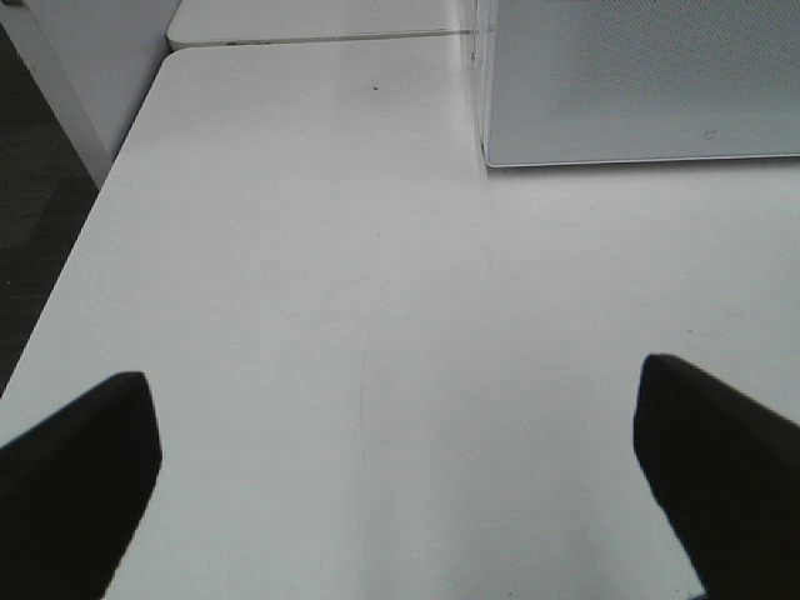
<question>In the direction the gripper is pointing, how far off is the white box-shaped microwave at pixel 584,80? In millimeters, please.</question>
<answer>About 373 millimeters.</answer>
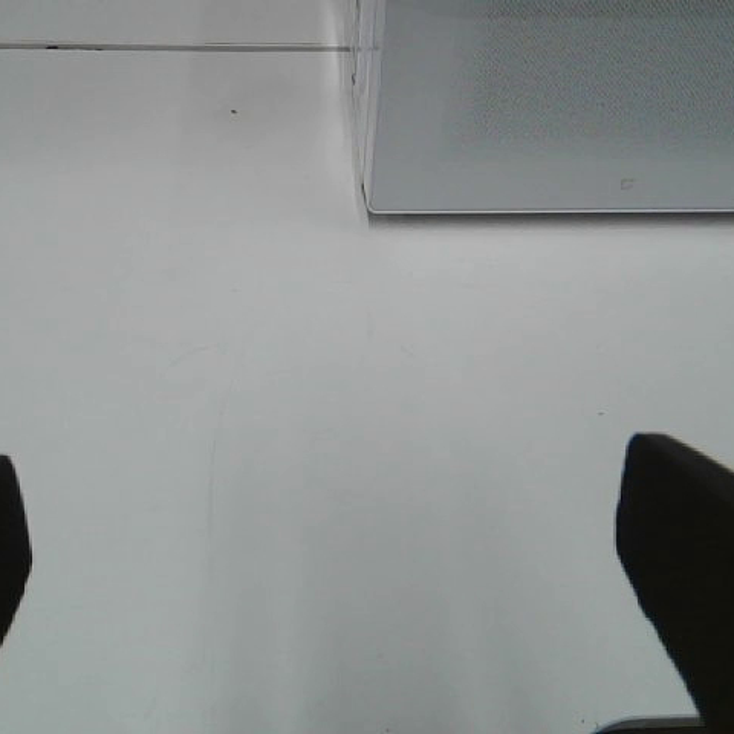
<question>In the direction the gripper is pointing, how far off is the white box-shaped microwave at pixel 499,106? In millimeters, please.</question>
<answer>About 386 millimeters.</answer>
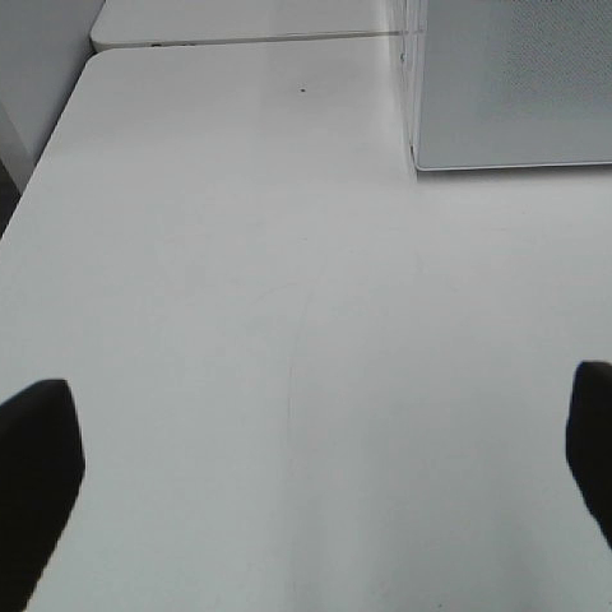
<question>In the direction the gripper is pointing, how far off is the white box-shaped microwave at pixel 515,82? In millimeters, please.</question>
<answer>About 375 millimeters.</answer>
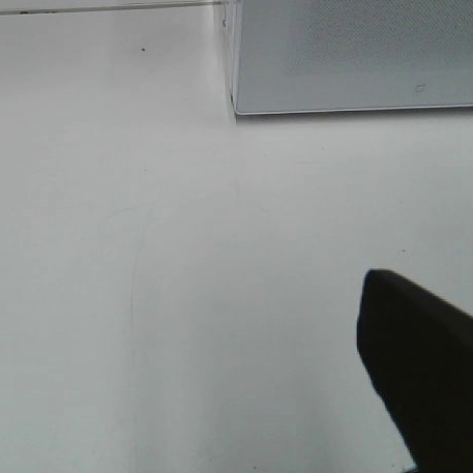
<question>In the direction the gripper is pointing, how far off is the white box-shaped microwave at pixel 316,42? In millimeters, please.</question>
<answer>About 373 millimeters.</answer>
